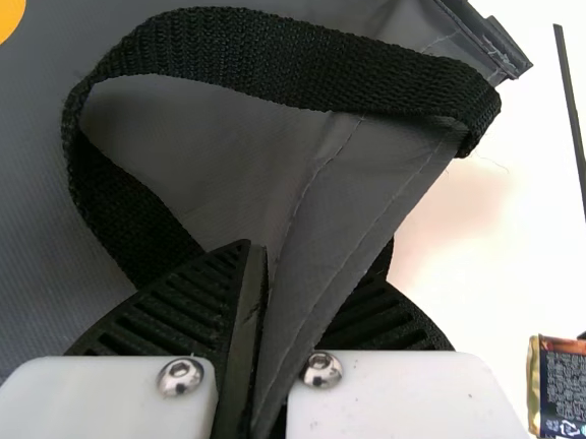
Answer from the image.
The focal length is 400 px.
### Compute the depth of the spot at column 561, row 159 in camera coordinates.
47.6 cm

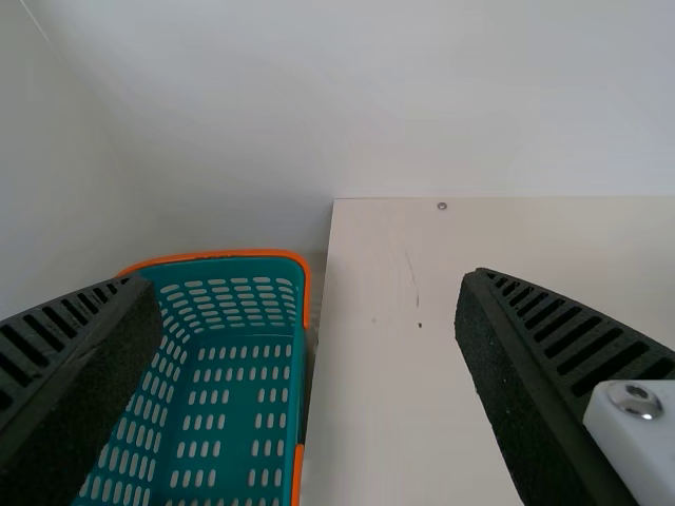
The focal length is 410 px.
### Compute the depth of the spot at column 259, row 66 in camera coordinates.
50.1 cm

